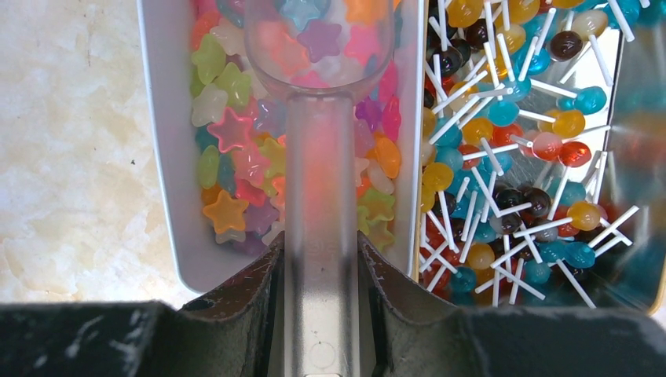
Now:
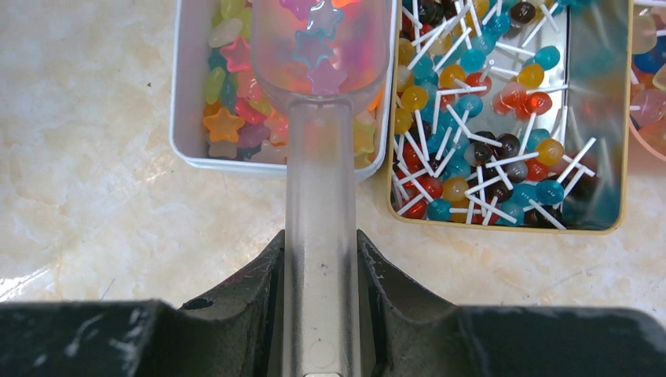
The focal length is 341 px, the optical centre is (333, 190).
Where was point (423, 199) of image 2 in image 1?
[447, 270]
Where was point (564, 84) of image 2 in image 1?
[606, 126]
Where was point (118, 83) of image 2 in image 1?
[97, 163]
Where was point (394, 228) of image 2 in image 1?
hidden
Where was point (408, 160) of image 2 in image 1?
[431, 236]
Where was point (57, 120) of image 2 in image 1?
[42, 210]
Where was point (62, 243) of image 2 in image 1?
hidden
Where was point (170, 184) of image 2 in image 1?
hidden
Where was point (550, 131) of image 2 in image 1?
[585, 182]
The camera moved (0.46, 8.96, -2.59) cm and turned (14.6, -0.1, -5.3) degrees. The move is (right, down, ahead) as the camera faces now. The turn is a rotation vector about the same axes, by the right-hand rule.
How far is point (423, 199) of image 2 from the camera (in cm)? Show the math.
Match in image 1: (447, 270)
Lens distortion: small
With the camera's turn undone = (447, 270) rotated by (-14.6, 0.1, 5.3) degrees = (447, 382)
Shift in y = 382 - 199 = 183 px
Pixels from centre = 382 - 190 = 192 px
Depth = (focal length * move down - pixels from centre * move ahead) / shift = (341 * 8.96 - 192 * (-2.59)) / 183 = (3055.36 - (-497.28)) / 183 = 3552.64 / 183 = 19.4 cm
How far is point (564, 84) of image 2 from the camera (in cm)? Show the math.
Match in image 1: (606, 126)
Lens distortion: small
With the camera's turn undone = (606, 126) rotated by (-14.6, 0.1, 5.3) degrees = (606, 239)
Shift in y = 239 - 84 = 155 px
Pixels from centre = 239 - 190 = 49 px
Depth = (focal length * move down - pixels from centre * move ahead) / shift = (341 * 8.96 - 49 * (-2.59)) / 155 = (3055.36 - (-126.91)) / 155 = 3182.27 / 155 = 20.5 cm
